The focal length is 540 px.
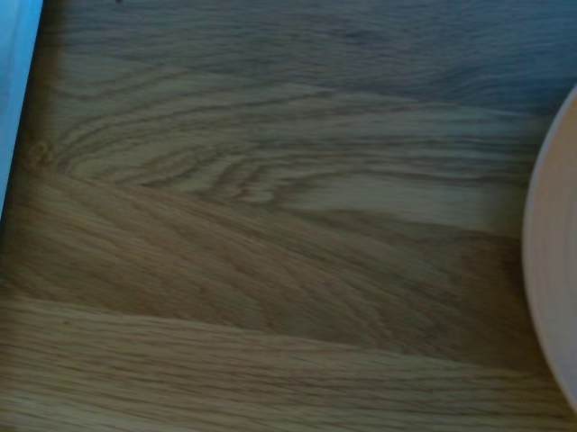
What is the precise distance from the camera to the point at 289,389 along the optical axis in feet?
0.643

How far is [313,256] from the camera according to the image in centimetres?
20.0

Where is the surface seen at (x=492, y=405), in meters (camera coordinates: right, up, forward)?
(0.070, -0.066, 0.194)

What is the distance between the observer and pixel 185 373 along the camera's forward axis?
0.647 feet

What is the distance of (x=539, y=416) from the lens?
19.4cm

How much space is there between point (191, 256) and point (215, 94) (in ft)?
0.204

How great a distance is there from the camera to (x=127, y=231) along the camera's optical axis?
7.95 inches

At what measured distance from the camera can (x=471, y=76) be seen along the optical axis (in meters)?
0.205

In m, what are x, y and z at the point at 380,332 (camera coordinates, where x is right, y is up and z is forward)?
(0.031, -0.041, 0.197)

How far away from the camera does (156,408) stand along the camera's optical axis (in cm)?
19.6

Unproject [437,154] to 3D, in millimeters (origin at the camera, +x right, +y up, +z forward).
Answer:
(53, 24, 202)

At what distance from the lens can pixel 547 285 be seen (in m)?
0.184

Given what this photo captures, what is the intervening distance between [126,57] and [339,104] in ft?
0.273

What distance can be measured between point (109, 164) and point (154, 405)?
0.297ft

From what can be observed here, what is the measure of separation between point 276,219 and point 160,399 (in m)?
0.078

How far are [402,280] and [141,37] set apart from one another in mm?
135

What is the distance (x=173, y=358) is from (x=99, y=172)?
0.075 m

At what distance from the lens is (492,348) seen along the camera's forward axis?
0.196m
